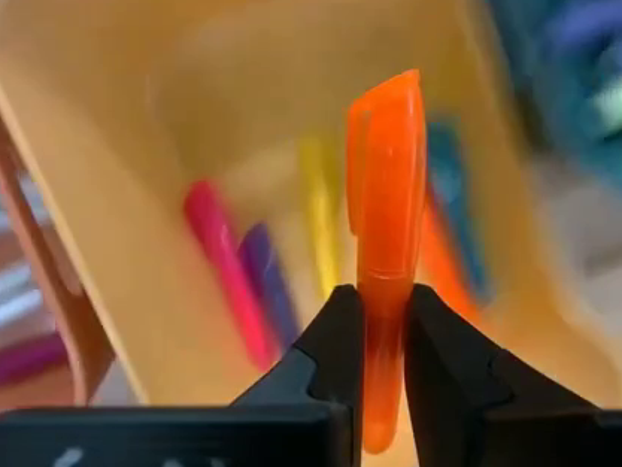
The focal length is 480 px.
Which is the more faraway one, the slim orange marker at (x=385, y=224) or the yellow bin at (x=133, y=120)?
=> the yellow bin
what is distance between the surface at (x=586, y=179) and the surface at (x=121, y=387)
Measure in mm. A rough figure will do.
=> 230 mm
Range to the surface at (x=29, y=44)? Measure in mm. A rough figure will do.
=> 135 mm
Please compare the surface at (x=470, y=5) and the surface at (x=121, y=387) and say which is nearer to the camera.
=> the surface at (x=470, y=5)
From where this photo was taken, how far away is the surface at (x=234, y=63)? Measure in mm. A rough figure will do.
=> 201 mm
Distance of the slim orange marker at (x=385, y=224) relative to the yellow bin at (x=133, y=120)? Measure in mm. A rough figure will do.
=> 130 mm
